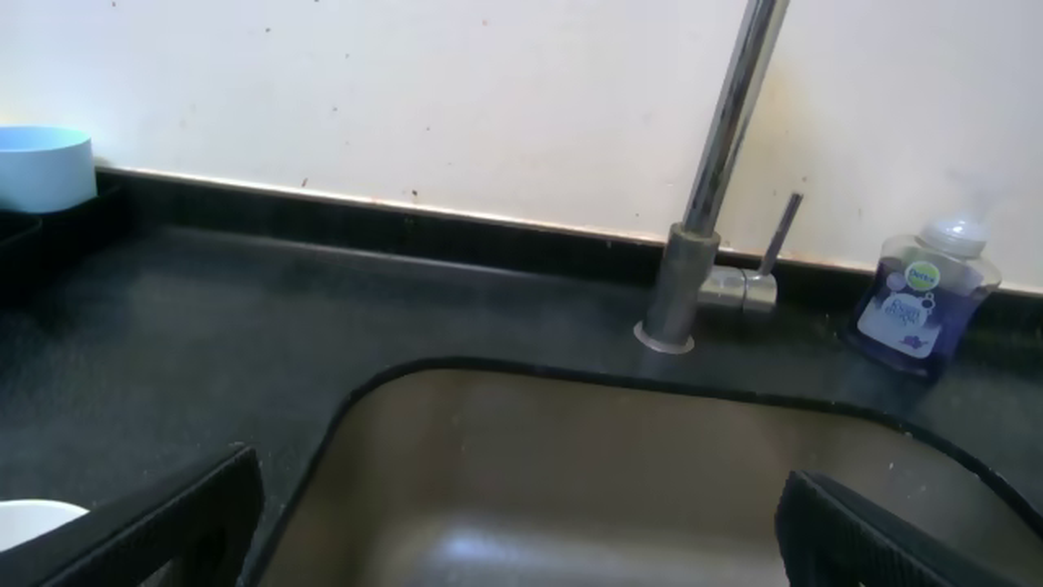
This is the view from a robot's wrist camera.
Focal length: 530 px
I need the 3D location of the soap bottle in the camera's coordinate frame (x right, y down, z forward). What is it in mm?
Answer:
(284, -15, 361)
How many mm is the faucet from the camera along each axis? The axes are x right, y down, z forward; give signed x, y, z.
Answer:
(116, -12, 353)
